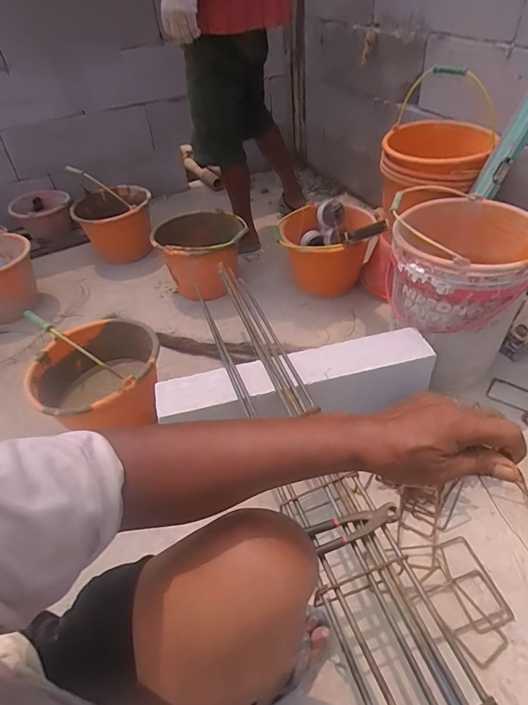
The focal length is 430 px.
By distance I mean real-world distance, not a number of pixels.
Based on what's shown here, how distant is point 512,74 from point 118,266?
1.62m

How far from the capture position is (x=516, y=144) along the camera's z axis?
1092 millimetres

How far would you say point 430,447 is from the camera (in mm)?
331

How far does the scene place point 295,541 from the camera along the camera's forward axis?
0.41m

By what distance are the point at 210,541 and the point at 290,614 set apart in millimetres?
98

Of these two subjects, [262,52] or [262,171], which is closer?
[262,52]

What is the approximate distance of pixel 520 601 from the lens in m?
0.80

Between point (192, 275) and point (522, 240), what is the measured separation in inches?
42.01

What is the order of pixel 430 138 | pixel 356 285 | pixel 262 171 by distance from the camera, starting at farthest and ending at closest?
pixel 262 171 → pixel 356 285 → pixel 430 138

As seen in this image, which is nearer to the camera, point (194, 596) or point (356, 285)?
point (194, 596)

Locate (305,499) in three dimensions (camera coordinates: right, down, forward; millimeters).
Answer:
(78, 276, 803)

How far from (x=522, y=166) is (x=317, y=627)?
4.342ft

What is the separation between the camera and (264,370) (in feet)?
3.40

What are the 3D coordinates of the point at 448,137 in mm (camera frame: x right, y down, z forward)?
(526, -612, 1220)

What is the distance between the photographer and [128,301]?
66.64 inches

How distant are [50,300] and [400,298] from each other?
1423mm

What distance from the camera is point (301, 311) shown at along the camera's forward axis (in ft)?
5.06

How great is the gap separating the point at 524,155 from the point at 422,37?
548 mm

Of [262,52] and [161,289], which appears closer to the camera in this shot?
[262,52]

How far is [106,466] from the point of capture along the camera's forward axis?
0.34 m

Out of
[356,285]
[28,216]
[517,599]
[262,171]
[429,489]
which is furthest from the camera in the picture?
[262,171]

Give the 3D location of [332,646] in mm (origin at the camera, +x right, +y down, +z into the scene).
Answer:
(122, 525, 766)

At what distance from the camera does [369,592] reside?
32.72 inches
